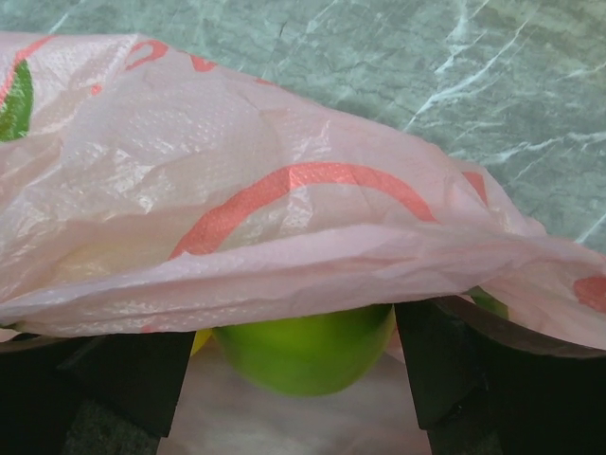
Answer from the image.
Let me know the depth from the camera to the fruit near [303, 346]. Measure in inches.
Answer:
Its depth is about 4.4 in.
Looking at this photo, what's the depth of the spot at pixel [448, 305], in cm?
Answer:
Roughly 9.8 cm from the viewpoint.
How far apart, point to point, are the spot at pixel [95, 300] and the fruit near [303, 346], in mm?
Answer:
Around 58 mm.
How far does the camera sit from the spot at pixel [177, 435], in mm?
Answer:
Its depth is about 207 mm.
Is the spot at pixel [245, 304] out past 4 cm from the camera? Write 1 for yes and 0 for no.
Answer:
1
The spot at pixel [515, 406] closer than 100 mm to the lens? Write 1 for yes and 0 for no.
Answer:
1
